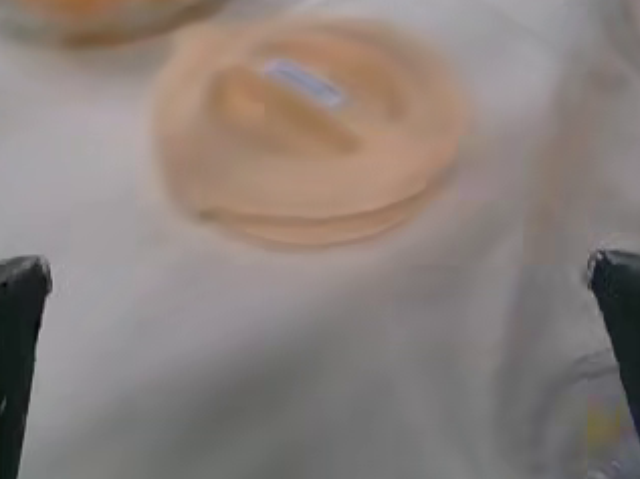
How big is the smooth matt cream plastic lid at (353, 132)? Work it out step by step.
Real span ~ 13.2 cm
Opposite edges: (154, 132), (465, 132)
Span in pixels = 465 - 154 = 311 px
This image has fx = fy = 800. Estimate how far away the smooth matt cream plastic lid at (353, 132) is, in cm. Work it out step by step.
Distance from the camera = focal length * real span / span in pixels = 800 * 13.2 / 311 = 34.0 cm
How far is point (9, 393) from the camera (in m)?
0.08
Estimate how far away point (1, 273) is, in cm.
9.0
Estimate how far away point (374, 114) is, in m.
0.34
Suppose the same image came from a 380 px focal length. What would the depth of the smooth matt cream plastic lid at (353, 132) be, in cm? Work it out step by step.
Distance from the camera = focal length * real span / span in pixels = 380 * 13.2 / 311 = 16.1 cm
